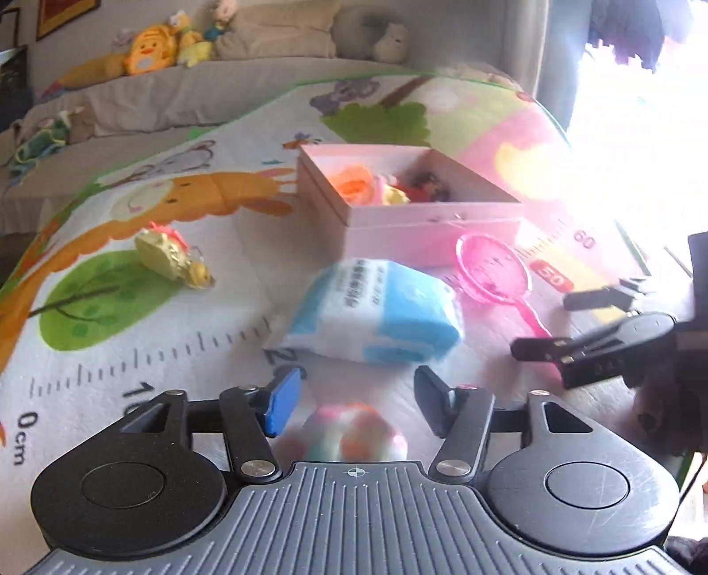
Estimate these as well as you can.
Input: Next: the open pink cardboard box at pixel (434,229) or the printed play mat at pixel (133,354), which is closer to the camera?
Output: I'd say the printed play mat.
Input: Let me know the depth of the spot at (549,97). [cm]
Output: 89.9 cm from the camera.
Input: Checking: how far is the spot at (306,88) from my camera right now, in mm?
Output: 732 mm.
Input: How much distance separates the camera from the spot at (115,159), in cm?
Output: Around 81.8 cm.
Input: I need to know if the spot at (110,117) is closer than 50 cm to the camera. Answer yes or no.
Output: no
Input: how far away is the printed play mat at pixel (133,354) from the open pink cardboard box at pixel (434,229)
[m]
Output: About 0.265 m.
